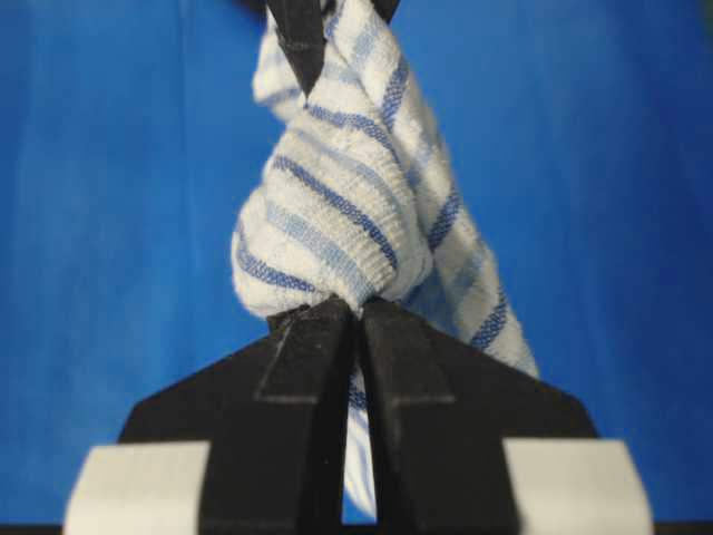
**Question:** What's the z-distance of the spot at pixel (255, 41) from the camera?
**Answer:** approx. 0.433 metres

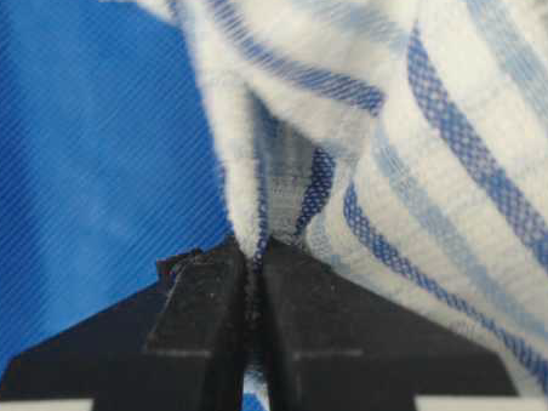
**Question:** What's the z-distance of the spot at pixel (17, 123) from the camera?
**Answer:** approx. 0.162 metres

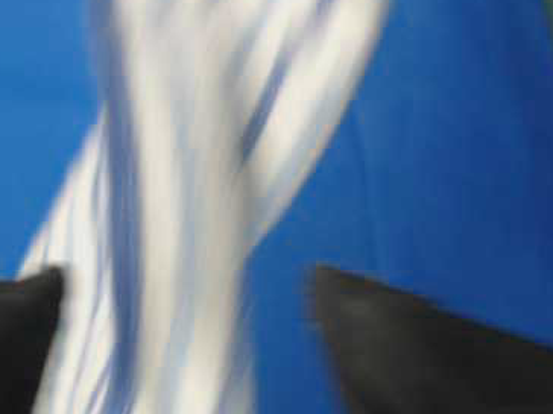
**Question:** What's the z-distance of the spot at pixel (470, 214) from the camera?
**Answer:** approx. 0.500 metres

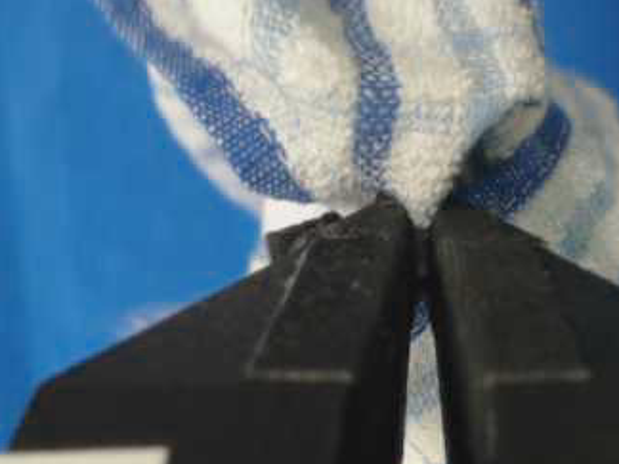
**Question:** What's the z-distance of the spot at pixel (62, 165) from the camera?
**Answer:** approx. 0.406 metres

